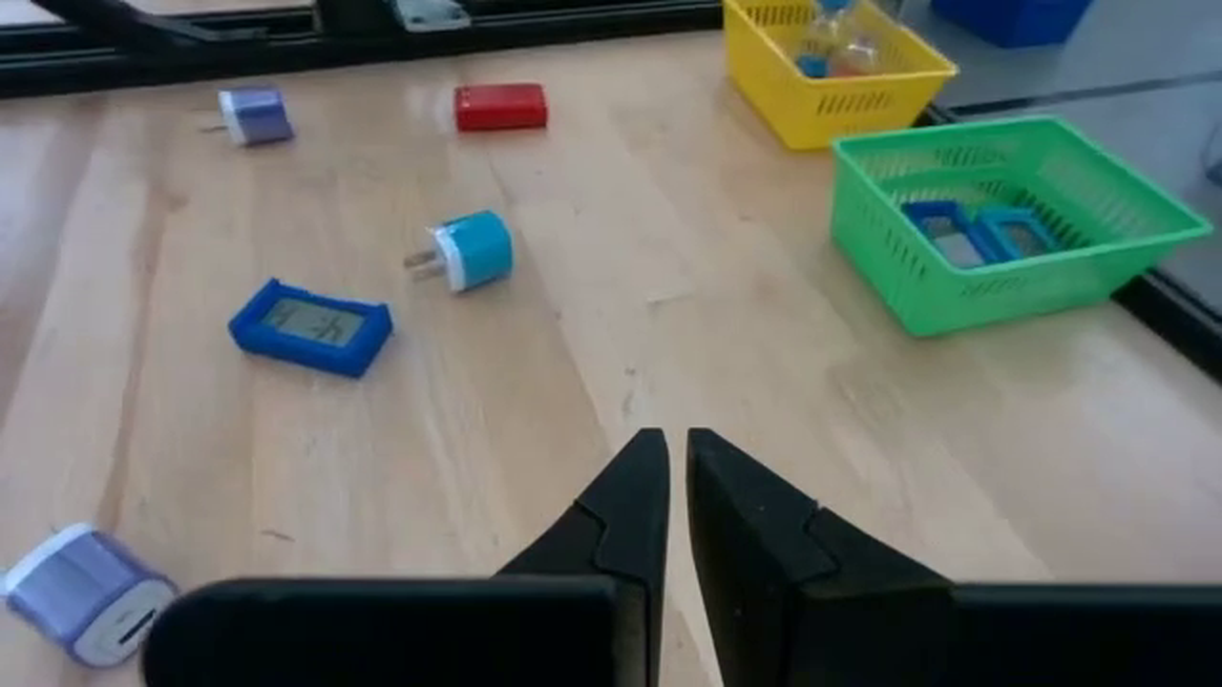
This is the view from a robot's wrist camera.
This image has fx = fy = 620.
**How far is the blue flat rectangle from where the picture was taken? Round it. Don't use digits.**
twenty-eight centimetres

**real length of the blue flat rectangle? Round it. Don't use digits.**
seven centimetres

